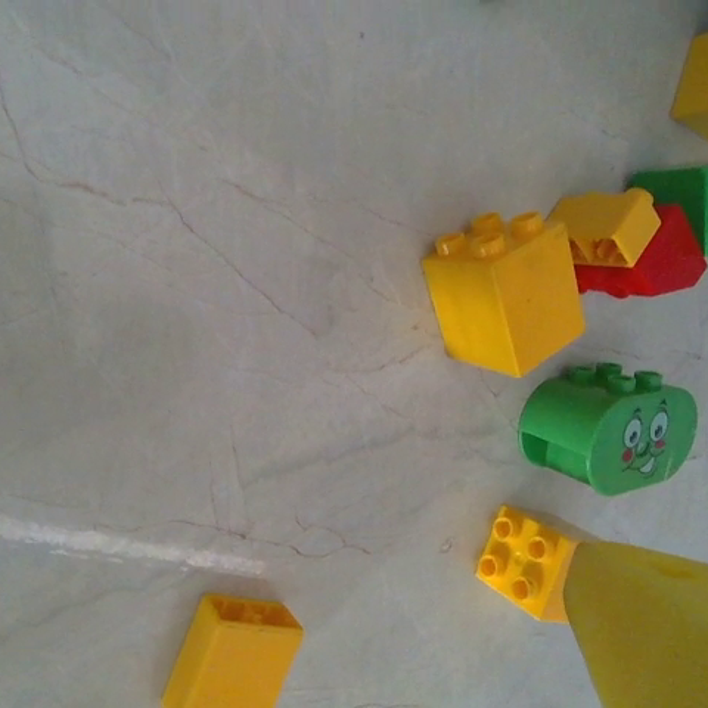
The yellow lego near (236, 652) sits 9.7 cm from the gripper's fingertips.
